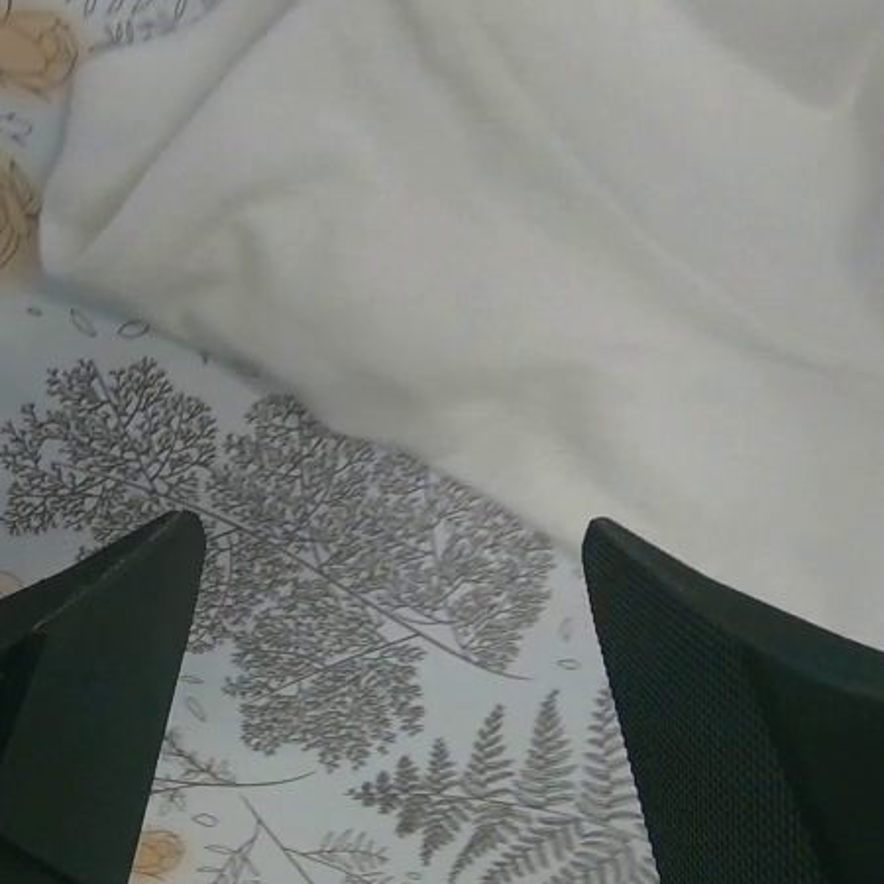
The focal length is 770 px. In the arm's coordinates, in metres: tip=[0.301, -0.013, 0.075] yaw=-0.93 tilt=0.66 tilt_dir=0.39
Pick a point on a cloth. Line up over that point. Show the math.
Cloth: pixel (659, 246)
Where the gripper would land: (346, 456)
Offset right in the picture ~ 0.083 m
Offset up in the picture ~ 0.056 m
Picture right, in the arm's axes = (cos(yaw), sin(yaw)) = (cos(-0.93), sin(-0.93)) = (0.598, -0.802)
Picture up, in the arm's axes = (-sin(yaw), cos(yaw)) = (0.802, 0.598)
Move = offset right * picture right + offset up * picture up = 0.083 * (0.598, -0.802) + 0.056 * (0.802, 0.598) = (0.095, -0.033) m
Target = tip + move = (0.301, -0.013) + (0.095, -0.033) = (0.396, -0.046) m
Length of the move = sqrt(0.095**2 + (-0.033)**2) = 0.101 m
Lined up before moving (within 0.02 m)? 0.101 >= 0.02, so no
